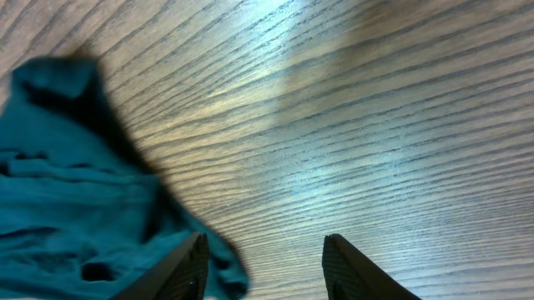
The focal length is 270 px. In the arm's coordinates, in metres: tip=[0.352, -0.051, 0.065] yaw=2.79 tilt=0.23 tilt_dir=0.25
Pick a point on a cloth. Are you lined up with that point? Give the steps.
Cloth: at (95, 221)
Spot straight below the gripper: (289, 144)
Error right in the picture ≈ -0.144 m
Error up in the picture ≈ -0.077 m
Picture right, in the arm's axes = (cos(yaw), sin(yaw)) = (cos(2.79), sin(2.79)) = (-0.939, 0.344)
Picture up, in the arm's axes = (-sin(yaw), cos(yaw)) = (-0.344, -0.939)
Move = error right * picture right + error up * picture up = -0.144 * (-0.939, 0.344) + (-0.077) * (-0.344, -0.939) = (0.162, 0.023) m
Goal = tip + move = (0.352, -0.051) + (0.162, 0.023) = (0.514, -0.028) m
Distance to move = sqrt(0.162^2 + 0.023^2) = 0.164 m
Lined up (within 0.02 m)? 0.164 >= 0.02, so no
